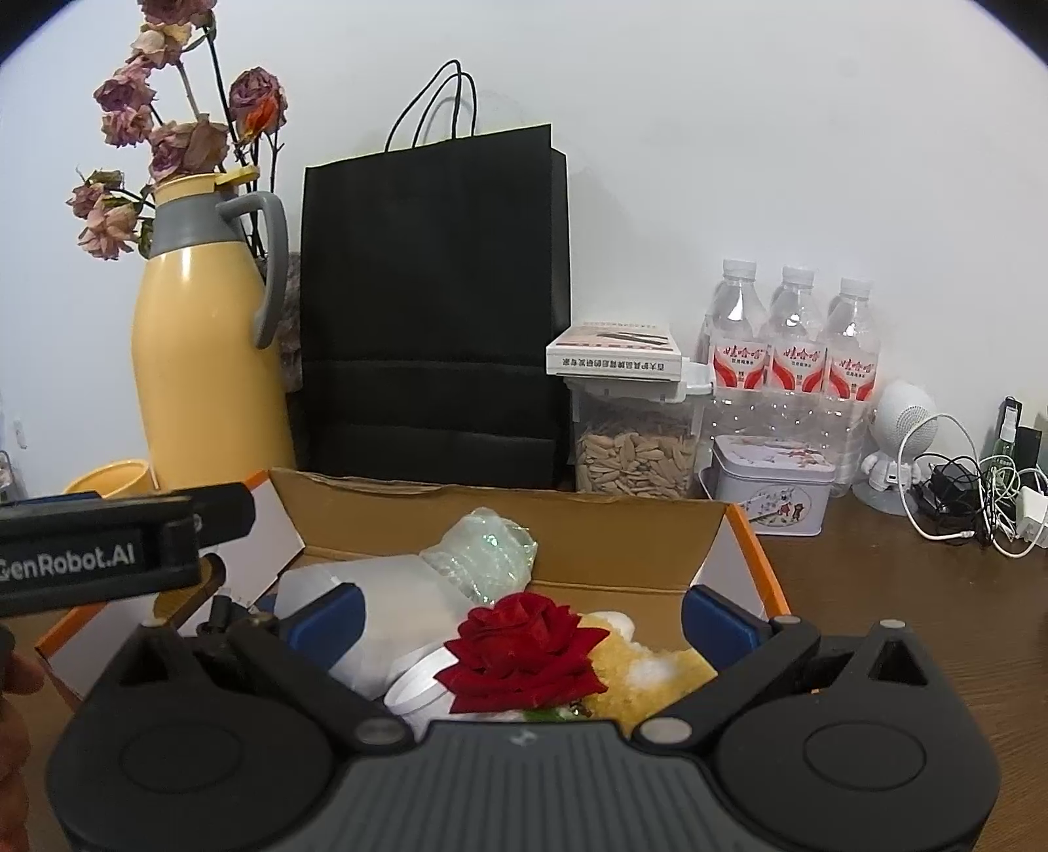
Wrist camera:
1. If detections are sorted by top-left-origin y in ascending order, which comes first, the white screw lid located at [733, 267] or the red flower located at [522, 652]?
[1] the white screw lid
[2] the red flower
[1]
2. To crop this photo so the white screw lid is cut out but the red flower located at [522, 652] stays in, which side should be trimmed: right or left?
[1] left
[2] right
[2]
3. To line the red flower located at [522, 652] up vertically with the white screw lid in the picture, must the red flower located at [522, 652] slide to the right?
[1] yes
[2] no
[1]
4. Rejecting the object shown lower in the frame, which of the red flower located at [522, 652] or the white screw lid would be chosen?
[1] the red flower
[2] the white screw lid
[2]
